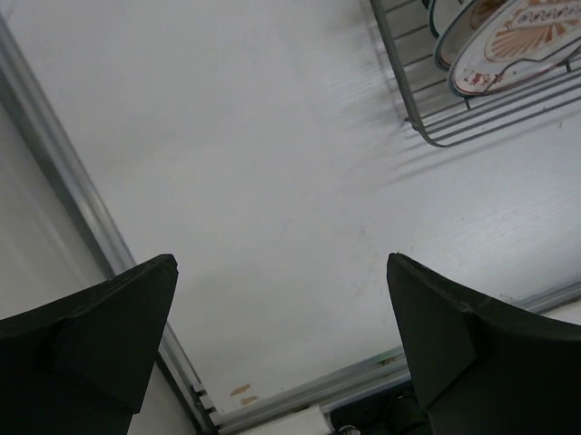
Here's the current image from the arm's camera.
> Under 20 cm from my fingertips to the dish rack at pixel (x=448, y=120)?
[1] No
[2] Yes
1
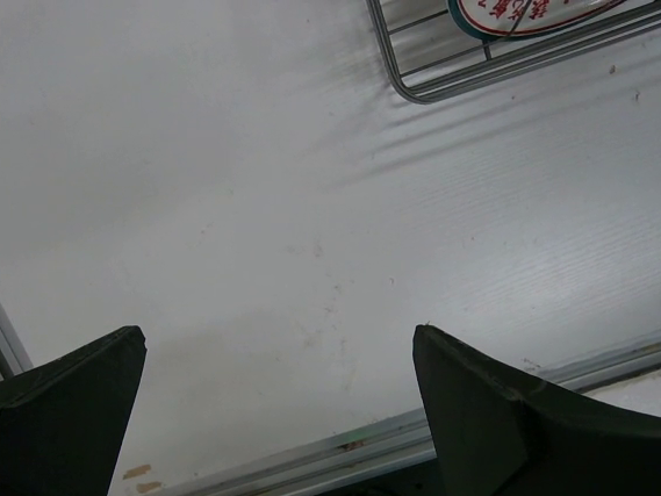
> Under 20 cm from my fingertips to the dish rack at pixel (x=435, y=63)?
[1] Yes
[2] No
2
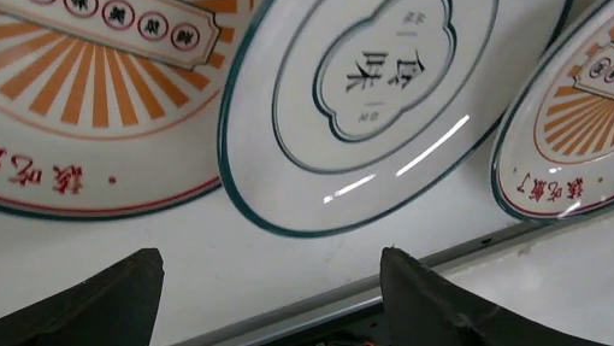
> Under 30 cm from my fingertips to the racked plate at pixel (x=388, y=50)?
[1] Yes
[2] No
1
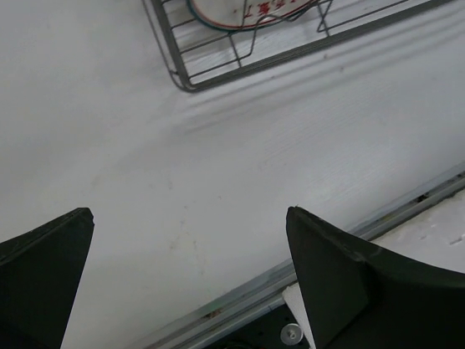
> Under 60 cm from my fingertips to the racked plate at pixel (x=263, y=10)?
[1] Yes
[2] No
1
